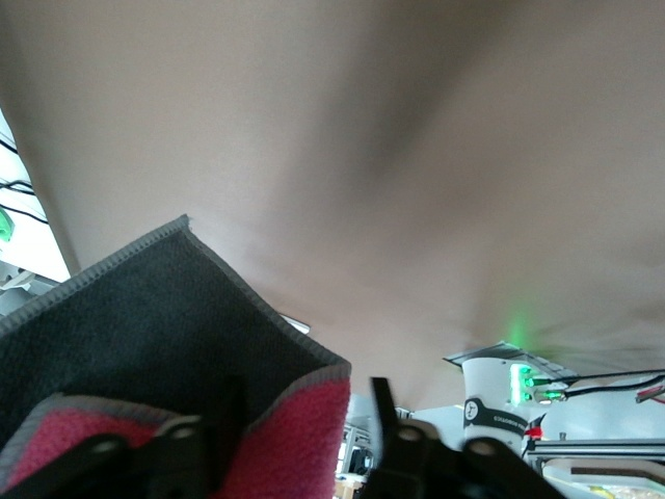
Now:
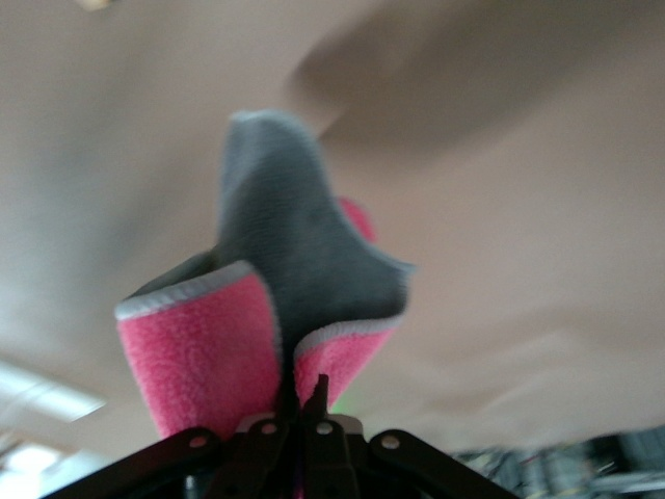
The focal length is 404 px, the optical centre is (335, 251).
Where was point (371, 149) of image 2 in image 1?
[551, 32]
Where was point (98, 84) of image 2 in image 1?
[292, 40]
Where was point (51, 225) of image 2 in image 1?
[264, 174]
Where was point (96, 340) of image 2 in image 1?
[301, 272]
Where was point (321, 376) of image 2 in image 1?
on the gripper
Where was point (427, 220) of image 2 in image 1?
[623, 99]
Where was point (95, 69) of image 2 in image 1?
[290, 27]
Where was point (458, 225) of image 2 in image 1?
out of view
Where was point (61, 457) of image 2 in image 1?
hidden
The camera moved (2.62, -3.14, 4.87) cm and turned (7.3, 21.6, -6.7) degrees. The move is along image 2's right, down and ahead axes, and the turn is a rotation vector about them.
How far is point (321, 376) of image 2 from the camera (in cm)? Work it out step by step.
In image 1: it moves with the camera, so can't triangulate
Depth: about 15.4 cm
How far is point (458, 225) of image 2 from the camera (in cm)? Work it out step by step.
In image 1: out of view, so can't triangulate
Depth: about 37.9 cm
